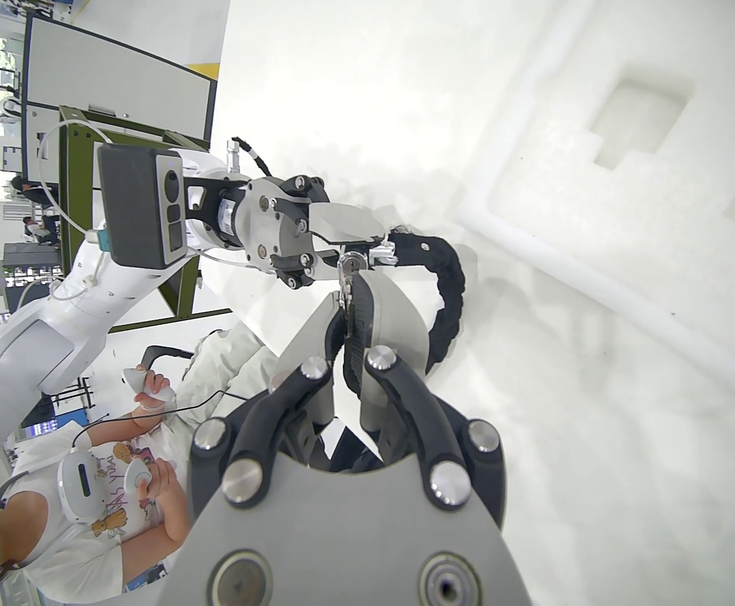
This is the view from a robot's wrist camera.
### Identify whichever of pixel (225, 438) and pixel (213, 143) lies farther from the camera. Tell me briefly.
Pixel (213, 143) is the farther one.

### Please report the distance between the lens and pixel (65, 139). Tell me briefly.
Maybe 65.1cm.

### does the camera sit more than 40cm from pixel (542, 463)
no

### Which would the camera see as farther away: pixel (318, 395) or pixel (200, 59)? Tell me briefly.
That's pixel (200, 59).

### What distance is pixel (365, 78) from the camera at? Tell me briefly.
Around 28.5cm.

### How far are pixel (365, 78) and pixel (225, 438) from each other? Tell me briefly.
The distance is about 34.6cm.

### What is the true 3D distance from pixel (65, 139) to pixel (542, 463)? Tell me briefly.
roughly 115.6cm

